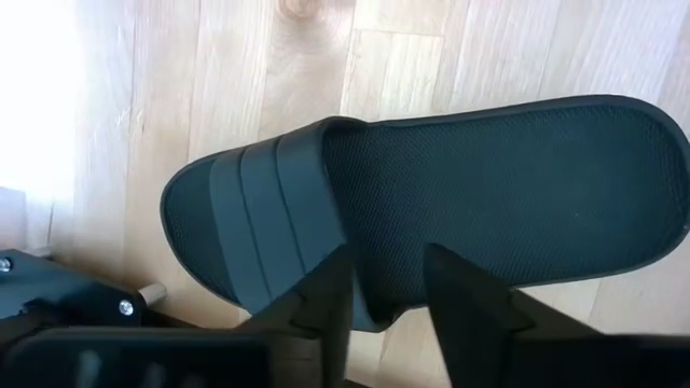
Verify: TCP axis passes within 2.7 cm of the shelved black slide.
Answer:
no
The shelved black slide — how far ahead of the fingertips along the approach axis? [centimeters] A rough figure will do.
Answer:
3 cm
